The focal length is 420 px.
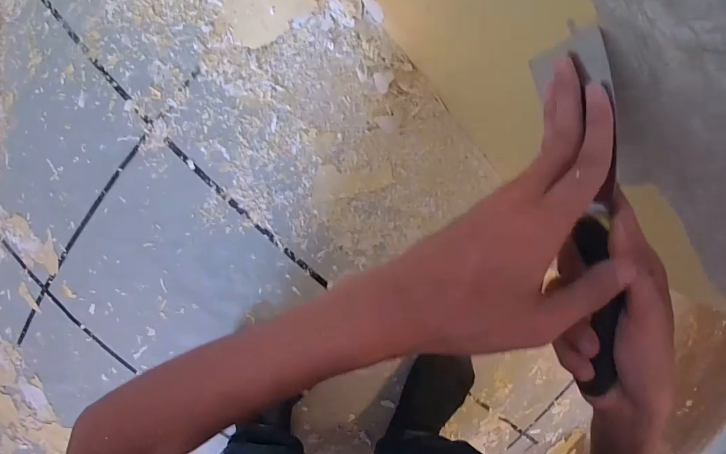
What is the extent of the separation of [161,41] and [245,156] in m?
0.172

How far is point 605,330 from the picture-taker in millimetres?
200

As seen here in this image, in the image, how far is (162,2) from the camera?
396mm

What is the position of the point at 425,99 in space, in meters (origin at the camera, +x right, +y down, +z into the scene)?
(0.071, -0.145, 0.462)

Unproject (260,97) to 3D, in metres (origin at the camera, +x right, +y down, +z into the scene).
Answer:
(-0.115, -0.142, 0.440)

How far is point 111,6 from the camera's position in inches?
14.97

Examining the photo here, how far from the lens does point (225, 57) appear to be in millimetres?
423

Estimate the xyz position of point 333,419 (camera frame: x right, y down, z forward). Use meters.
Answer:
(-0.046, 0.273, 0.554)

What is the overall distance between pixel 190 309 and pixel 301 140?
246mm

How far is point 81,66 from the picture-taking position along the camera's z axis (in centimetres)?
39.3

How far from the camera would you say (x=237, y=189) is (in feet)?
1.516

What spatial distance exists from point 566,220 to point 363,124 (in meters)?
0.327

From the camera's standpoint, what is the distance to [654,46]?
0.144m

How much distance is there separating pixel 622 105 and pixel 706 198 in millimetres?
76

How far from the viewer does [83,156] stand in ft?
1.389

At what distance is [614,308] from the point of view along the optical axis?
0.199 m
